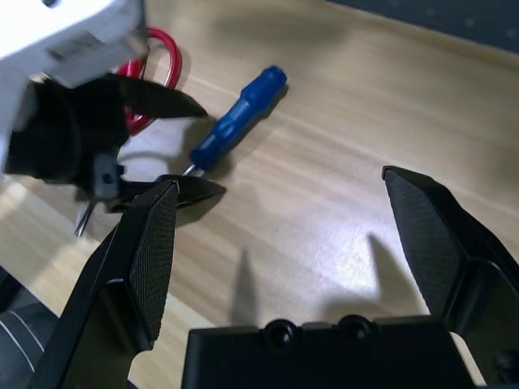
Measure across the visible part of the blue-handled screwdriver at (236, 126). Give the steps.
Real size ~ 1.7 cm
Edges: (225, 115), (243, 133)
Apparent size = sqrt((243 - 225)**2 + (133 - 115)**2) = 25 px
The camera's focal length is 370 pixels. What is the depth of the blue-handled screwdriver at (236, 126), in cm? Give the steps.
Depth = focal length * real size / apparent size = 370 * 1.7 / 25 = 25.2 cm
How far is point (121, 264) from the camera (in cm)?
8.5
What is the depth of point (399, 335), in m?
0.06
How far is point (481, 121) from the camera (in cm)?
23.0
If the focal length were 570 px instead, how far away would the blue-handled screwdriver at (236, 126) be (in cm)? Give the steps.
Depth = focal length * real size / apparent size = 570 * 1.7 / 25 = 38.8 cm
